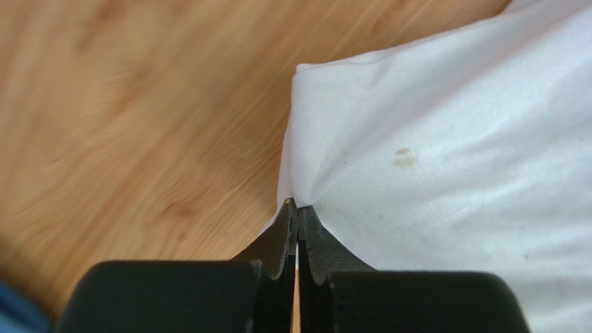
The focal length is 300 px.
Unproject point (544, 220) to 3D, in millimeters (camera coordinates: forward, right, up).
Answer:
(181, 149, -31)

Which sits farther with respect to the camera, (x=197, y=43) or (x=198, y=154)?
(x=198, y=154)

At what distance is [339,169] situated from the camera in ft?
0.582

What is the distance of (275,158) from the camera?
0.627 feet

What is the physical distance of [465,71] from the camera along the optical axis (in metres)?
0.159

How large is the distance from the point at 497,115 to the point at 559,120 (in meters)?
0.033

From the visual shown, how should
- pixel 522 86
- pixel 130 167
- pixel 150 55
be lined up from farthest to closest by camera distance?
pixel 130 167 > pixel 150 55 > pixel 522 86

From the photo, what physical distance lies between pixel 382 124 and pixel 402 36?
0.048 metres

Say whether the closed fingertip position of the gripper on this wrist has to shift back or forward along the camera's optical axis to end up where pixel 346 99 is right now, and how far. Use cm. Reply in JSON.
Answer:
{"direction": "forward", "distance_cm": 2.1}

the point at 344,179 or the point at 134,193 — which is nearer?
the point at 344,179

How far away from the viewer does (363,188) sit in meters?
0.183

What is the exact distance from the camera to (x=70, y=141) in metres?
0.202

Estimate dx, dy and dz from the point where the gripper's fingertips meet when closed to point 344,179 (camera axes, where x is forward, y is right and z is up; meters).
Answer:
(0.031, 0.027, 0.013)

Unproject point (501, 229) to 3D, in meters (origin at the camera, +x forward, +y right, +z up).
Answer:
(0.186, 0.126, -0.037)

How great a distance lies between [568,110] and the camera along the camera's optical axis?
0.160 metres

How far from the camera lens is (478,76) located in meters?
0.156

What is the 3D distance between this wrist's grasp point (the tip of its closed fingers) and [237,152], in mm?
66

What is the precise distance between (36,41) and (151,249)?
0.153 meters

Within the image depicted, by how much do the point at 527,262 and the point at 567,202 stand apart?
44 millimetres

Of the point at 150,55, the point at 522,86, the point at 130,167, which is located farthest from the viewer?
the point at 130,167

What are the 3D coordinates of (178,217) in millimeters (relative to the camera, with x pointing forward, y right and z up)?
(212, -86, -34)

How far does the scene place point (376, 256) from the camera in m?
0.196

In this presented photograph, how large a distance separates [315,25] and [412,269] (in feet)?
0.536

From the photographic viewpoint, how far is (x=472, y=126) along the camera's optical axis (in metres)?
0.166

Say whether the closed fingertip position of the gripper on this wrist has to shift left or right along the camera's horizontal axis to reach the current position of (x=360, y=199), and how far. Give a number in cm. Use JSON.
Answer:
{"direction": "right", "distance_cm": 3.8}

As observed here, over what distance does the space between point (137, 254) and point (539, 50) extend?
0.283 metres

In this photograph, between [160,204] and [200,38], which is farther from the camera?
[160,204]
